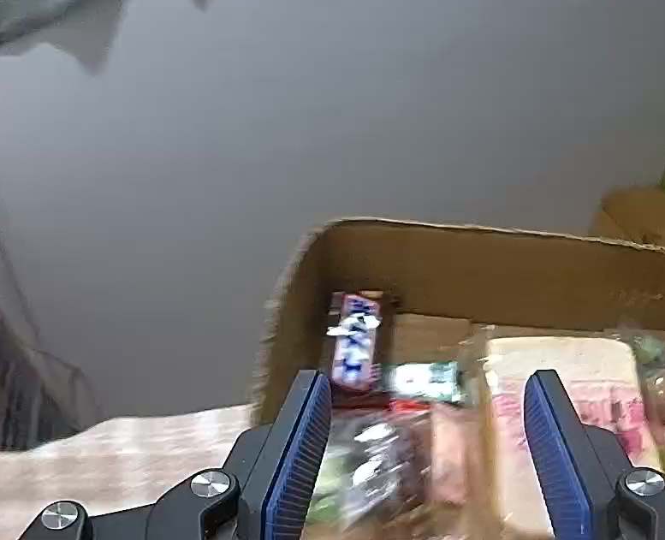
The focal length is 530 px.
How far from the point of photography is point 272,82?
22.24 inches

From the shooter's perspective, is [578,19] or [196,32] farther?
[578,19]

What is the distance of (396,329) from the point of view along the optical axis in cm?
29.1

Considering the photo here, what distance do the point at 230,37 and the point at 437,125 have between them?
0.936ft

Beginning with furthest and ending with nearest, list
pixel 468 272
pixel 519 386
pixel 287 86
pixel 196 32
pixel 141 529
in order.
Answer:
1. pixel 287 86
2. pixel 196 32
3. pixel 468 272
4. pixel 519 386
5. pixel 141 529

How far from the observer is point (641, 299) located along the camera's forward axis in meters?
0.268

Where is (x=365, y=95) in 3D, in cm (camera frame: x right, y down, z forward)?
(3.4, -20.5, 60.0)

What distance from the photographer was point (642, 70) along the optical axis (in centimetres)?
64.8

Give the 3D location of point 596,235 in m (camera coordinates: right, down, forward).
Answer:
(0.461, -0.059, 0.845)

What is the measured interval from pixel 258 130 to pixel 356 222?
0.372 metres

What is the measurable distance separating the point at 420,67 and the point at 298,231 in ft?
0.881

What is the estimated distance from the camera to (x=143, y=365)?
81.2 cm

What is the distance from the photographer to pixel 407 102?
24.27 inches

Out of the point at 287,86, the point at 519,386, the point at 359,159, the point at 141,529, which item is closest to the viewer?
the point at 141,529

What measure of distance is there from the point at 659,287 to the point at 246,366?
710 mm

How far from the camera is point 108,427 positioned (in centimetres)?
25.9

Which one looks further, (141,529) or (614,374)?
(614,374)

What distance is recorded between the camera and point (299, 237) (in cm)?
71.8

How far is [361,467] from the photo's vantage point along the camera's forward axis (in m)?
0.211

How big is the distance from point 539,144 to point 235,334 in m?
0.539

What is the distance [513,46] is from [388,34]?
0.169 metres

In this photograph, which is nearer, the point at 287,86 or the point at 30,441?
the point at 287,86

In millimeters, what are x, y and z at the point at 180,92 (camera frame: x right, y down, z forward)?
(-175, -192, 549)
